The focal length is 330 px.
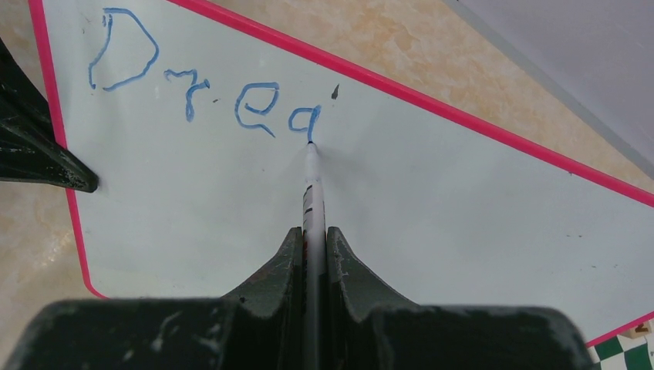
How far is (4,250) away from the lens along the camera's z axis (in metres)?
0.334

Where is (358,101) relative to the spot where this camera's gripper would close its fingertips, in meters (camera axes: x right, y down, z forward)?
(0.019, -0.063, 0.016)

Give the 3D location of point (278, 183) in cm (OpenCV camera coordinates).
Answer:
(-2.9, -0.2, 20.2)

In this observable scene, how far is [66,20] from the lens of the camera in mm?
153

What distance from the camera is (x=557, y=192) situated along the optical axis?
186mm

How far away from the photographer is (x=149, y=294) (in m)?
0.299

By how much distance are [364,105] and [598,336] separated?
0.280 meters

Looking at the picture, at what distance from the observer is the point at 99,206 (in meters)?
0.230

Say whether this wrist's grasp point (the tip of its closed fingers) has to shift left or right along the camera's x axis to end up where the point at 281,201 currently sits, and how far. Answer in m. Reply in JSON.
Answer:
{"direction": "left", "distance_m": 0.025}

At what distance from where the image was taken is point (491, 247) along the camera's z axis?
0.217 metres

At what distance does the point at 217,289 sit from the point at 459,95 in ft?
1.205

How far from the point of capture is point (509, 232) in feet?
0.680

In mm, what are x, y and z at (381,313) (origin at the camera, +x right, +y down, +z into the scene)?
(5, 12, 33)

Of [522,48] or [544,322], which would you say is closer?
[544,322]

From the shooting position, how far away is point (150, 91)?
0.565 ft

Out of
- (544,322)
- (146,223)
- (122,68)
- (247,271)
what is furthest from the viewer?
(247,271)

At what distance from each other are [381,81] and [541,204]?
0.121m

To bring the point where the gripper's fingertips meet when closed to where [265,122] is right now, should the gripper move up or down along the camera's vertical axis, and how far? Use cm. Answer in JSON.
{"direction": "up", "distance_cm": 5.5}

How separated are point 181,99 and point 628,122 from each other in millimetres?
564

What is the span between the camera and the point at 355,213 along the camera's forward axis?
21.0 centimetres

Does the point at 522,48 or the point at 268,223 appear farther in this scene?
the point at 522,48

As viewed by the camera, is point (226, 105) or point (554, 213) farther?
point (554, 213)

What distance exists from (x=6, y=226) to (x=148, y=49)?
0.318m

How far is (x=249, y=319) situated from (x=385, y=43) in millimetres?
445

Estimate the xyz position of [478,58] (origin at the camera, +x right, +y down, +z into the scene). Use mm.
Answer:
(202, -171, 442)

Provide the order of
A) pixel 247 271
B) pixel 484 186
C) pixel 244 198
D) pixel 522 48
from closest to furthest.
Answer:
pixel 484 186 → pixel 244 198 → pixel 247 271 → pixel 522 48

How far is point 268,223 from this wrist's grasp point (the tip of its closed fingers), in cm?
8.3
